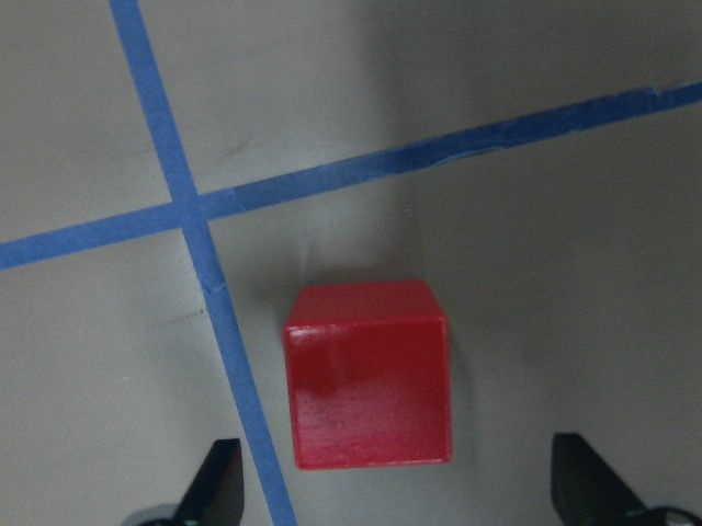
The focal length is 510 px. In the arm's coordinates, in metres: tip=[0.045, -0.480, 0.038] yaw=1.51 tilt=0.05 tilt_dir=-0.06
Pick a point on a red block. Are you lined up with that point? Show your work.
Red block: pixel (366, 347)
Going straight down, the gripper lands at: (393, 447)
Gap right in the image ≈ -0.007 m
Gap up in the image ≈ 0.034 m
Image right, in the arm's axes = (cos(yaw), sin(yaw)) = (cos(1.51), sin(1.51)) = (0.061, 0.998)
Image up, in the arm's axes = (-sin(yaw), cos(yaw)) = (-0.998, 0.061)
Move = gap right × image right + gap up × image up = -0.007 × (0.061, 0.998) + 0.034 × (-0.998, 0.061) = (-0.034, -0.005) m
Target = tip + move = (0.045, -0.480) + (-0.034, -0.005) = (0.011, -0.485) m
Distance to move = √((-0.034)² + (-0.005)²) = 0.034 m
Lined up (within 0.02 m)? 0.034 ≥ 0.02, so no
